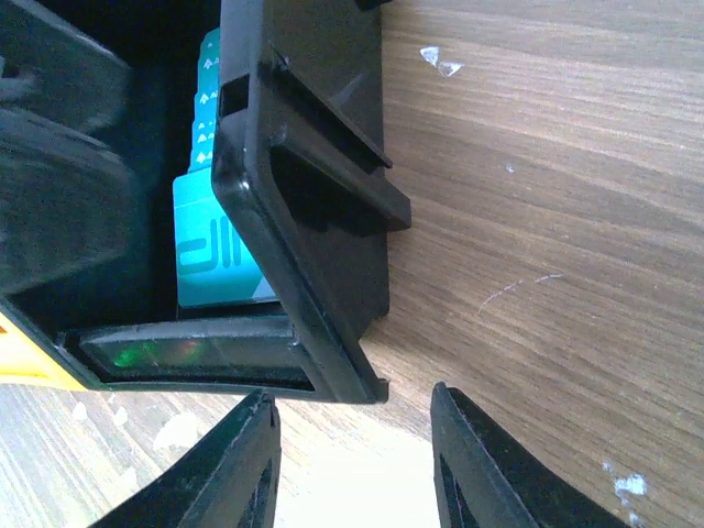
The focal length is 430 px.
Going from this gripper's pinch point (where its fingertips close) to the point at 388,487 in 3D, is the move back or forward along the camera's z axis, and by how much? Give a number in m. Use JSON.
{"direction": "forward", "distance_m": 0.033}

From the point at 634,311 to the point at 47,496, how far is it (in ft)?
0.881

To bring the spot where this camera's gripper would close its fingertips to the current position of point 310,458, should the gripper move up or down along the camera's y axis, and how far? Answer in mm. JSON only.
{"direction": "down", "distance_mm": 31}

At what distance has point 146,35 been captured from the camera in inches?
7.70

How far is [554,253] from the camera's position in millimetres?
118

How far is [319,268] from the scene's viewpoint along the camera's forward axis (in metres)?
0.097

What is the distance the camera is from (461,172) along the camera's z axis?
0.137 meters

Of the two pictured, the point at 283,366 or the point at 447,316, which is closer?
the point at 283,366

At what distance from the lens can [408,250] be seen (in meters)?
0.141

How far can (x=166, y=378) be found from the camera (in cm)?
13.6

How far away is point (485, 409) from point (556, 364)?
0.074 ft

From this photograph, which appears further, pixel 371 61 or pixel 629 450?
pixel 371 61

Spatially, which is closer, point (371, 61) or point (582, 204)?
point (582, 204)

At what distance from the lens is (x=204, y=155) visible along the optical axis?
7.13 inches

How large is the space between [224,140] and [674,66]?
117 millimetres

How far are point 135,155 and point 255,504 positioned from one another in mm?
157

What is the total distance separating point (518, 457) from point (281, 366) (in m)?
0.061

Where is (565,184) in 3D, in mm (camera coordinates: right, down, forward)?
(60, -23, 120)

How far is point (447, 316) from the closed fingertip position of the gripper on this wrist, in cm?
4.7

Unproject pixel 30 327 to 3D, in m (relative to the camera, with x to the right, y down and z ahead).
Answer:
(-0.104, 0.020, 0.137)

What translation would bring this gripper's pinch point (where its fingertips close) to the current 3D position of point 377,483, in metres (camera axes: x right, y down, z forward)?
(0.007, 0.033, 0.035)

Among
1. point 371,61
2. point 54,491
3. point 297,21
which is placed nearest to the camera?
point 297,21

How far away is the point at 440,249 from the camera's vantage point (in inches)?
5.33

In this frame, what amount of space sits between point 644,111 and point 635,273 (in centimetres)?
4.4

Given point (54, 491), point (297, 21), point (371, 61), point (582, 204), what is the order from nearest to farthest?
point (297, 21)
point (582, 204)
point (371, 61)
point (54, 491)

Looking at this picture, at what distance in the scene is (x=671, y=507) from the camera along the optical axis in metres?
0.095

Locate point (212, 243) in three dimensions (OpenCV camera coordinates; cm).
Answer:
(-5.4, -0.8, 16.4)
